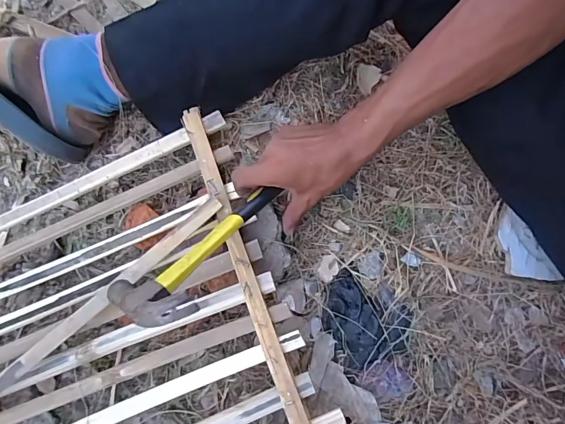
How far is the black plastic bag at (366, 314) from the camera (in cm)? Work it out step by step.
Edges: (325, 298), (405, 349)
True size: about 10.7 cm
Size in the image = sqrt((405 - 325)^2 + (349 - 298)^2) = 95 px
Focal length: about 380 px
Depth = focal length * true size / size in the image = 380 * 10.7 / 95 = 42.8 cm
